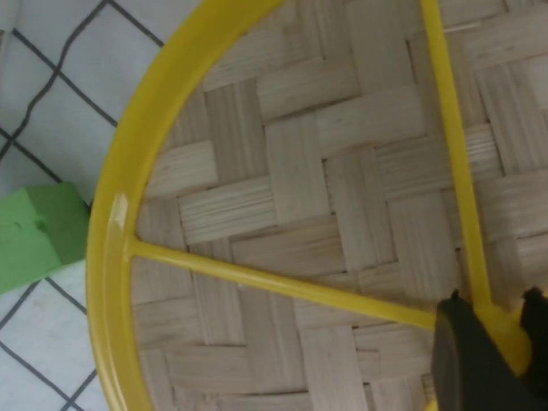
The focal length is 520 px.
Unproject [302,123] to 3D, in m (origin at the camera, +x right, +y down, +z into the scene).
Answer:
(0.008, -0.023, 0.142)

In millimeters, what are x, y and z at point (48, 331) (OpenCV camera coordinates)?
(-103, 58, 241)

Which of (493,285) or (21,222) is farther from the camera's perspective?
(21,222)

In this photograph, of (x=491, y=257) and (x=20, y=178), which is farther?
(x=20, y=178)

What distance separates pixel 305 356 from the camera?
0.461 feet

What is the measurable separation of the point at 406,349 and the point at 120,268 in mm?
85

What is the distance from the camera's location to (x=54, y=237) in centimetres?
21.1

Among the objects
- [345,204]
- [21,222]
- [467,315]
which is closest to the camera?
[467,315]

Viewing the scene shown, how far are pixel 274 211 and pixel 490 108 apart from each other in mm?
62

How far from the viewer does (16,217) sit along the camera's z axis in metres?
0.209

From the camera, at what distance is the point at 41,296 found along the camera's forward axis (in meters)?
0.239

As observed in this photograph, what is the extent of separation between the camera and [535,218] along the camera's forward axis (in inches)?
4.97

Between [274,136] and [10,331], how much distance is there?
0.576ft

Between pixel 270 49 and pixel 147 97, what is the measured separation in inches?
1.50

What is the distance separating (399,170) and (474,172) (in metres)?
0.018

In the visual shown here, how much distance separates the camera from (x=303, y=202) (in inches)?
5.56

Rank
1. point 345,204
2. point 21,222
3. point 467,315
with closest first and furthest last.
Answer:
1. point 467,315
2. point 345,204
3. point 21,222

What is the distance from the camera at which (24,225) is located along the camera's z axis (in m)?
0.209

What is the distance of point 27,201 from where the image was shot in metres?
0.207

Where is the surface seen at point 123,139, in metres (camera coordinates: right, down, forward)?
(-0.044, -0.019, 0.152)

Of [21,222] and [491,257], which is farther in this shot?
[21,222]

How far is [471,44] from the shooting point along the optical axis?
0.432 ft

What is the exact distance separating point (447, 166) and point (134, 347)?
0.103 m
